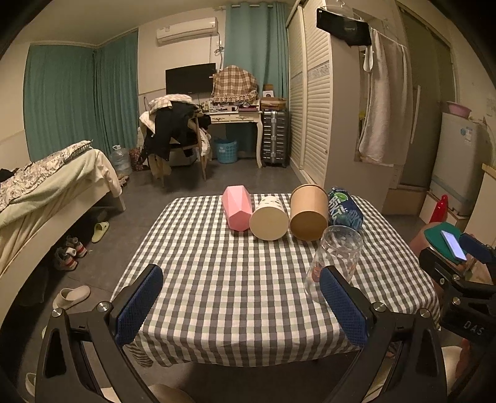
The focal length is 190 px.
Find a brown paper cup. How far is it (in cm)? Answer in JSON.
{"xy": [309, 199], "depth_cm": 33.9}
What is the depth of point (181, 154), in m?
2.240
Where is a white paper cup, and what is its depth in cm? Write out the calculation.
Position in the image: (269, 220)
Edge pixels: (250, 228), (284, 211)
Span in pixels = √((284 - 250)² + (228 - 211)²) = 38 px
Physical span ≈ 7.1 cm
Depth = focal length · physical span / span in pixels = 190 · 7.1 / 38 = 35.5 cm
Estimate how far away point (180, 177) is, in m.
2.080
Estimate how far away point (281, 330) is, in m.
0.203
